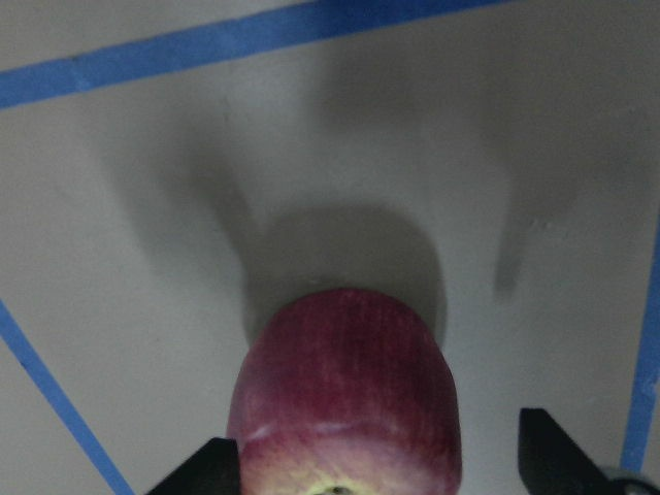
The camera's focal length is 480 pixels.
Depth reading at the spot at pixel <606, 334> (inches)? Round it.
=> 7
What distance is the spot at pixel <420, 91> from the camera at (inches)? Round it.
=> 5
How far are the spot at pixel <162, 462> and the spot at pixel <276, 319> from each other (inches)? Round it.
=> 5
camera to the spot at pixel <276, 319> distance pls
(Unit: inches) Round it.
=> 7
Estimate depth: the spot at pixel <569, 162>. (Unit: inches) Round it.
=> 6
